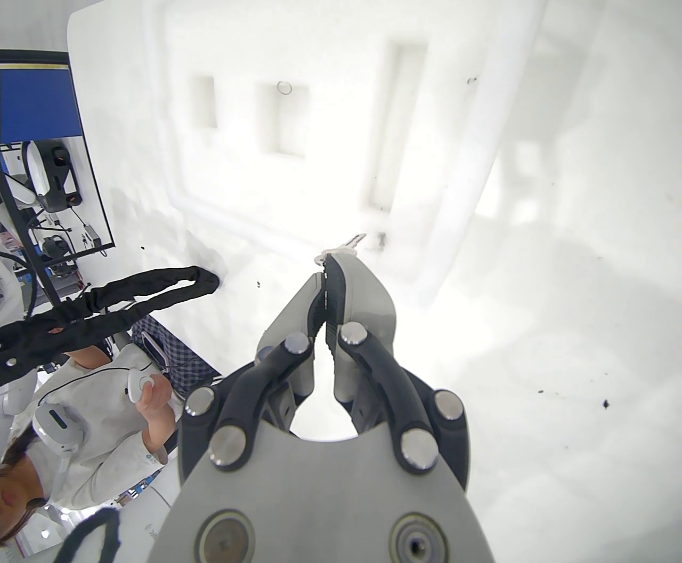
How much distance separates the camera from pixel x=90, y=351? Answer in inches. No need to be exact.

approx. 30 inches

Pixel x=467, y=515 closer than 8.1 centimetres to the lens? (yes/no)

yes

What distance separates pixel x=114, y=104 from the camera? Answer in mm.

approx. 352 millimetres

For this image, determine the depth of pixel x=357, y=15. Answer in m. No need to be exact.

approx. 0.13 metres

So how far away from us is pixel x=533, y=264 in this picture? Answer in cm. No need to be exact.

approx. 16 centimetres

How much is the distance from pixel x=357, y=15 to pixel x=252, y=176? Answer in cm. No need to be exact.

approx. 14 centimetres

